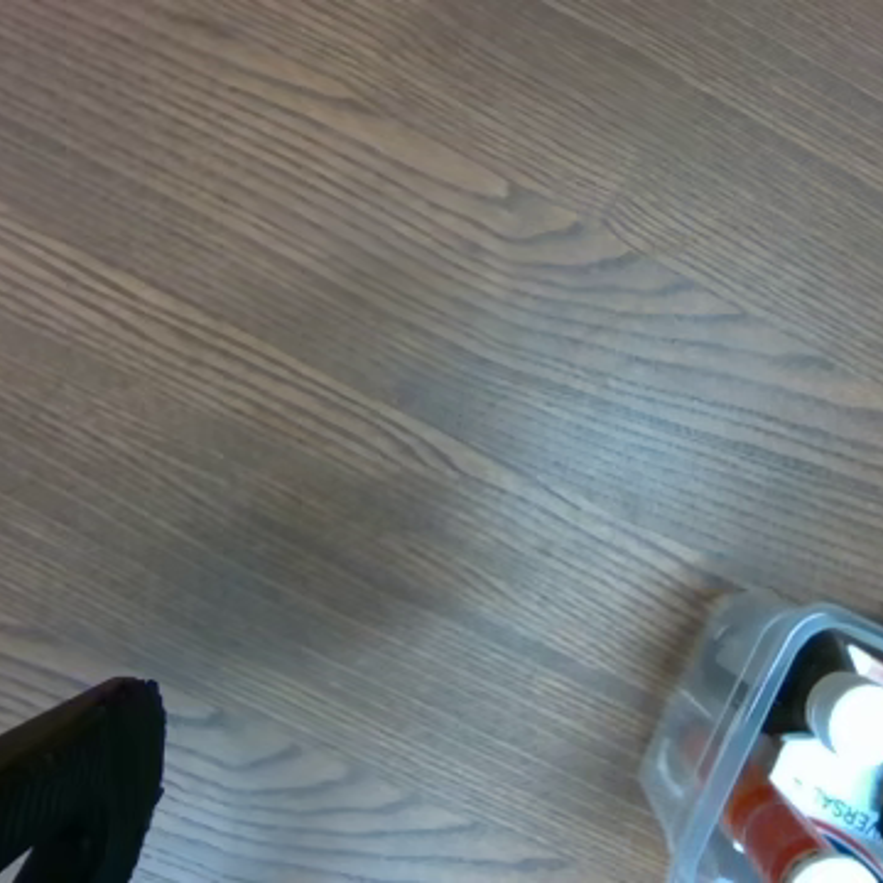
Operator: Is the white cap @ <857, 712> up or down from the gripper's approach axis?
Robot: Down.
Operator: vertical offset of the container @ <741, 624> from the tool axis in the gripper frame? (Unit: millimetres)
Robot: 184 mm down.
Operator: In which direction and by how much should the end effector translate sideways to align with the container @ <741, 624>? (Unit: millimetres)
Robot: 101 mm to the right.
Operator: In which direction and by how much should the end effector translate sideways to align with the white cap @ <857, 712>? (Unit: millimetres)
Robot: 114 mm to the right.
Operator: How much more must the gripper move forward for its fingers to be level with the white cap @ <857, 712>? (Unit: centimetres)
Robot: 14.3 cm.
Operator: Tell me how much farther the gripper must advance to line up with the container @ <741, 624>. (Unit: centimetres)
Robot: 24.7 cm.
